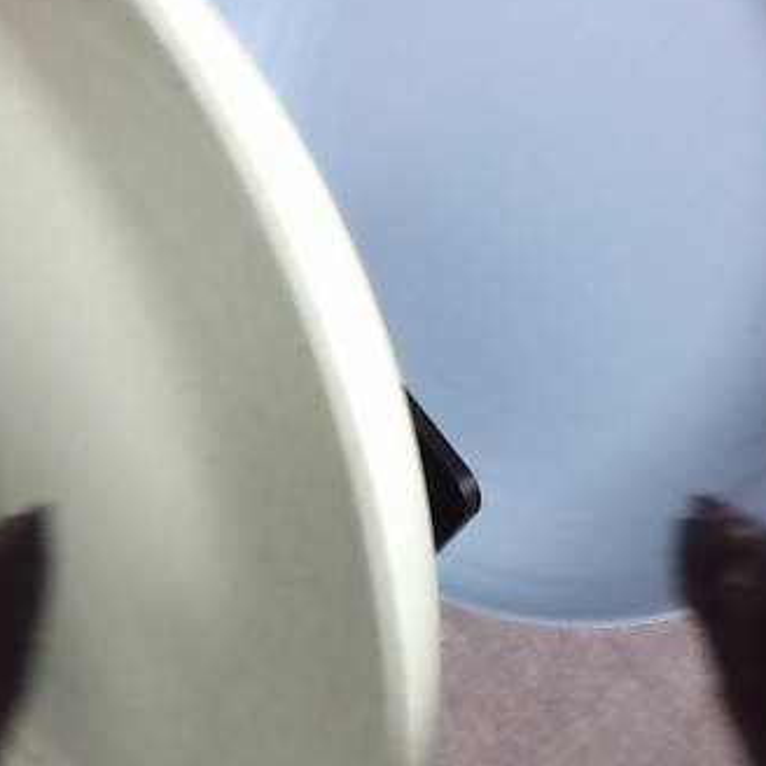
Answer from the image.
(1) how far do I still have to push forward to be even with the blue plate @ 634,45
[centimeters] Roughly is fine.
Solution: 12 centimeters more.
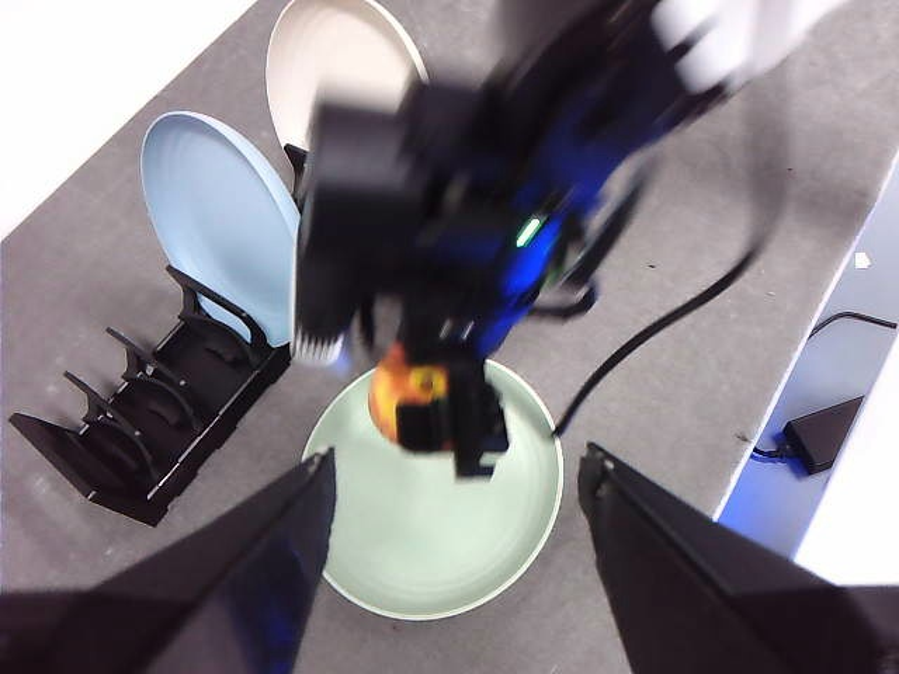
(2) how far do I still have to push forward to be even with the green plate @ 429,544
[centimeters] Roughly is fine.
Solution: 27 centimeters more.
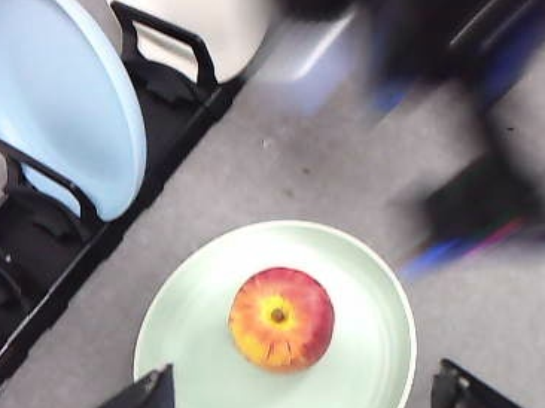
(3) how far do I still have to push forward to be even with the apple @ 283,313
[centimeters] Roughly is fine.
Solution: 29 centimeters more.
